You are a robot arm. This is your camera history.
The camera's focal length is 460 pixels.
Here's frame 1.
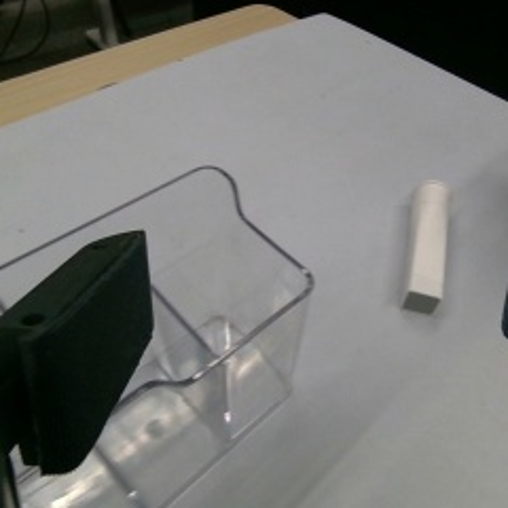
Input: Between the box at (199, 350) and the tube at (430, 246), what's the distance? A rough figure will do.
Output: approximately 0.16 meters
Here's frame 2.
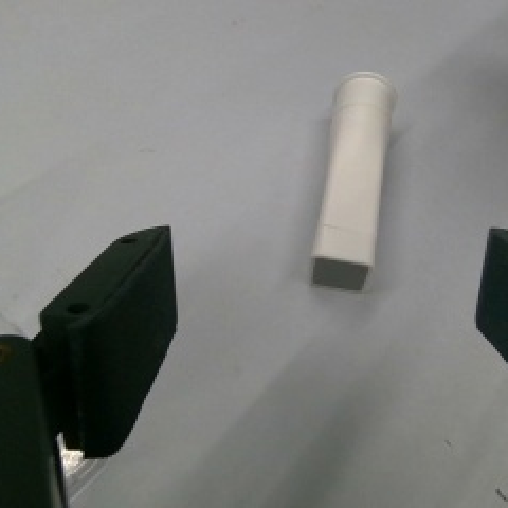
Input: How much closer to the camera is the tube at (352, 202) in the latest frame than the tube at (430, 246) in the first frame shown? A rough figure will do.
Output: 0.11 meters
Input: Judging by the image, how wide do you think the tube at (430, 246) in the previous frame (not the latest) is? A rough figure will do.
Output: approximately 0.02 meters
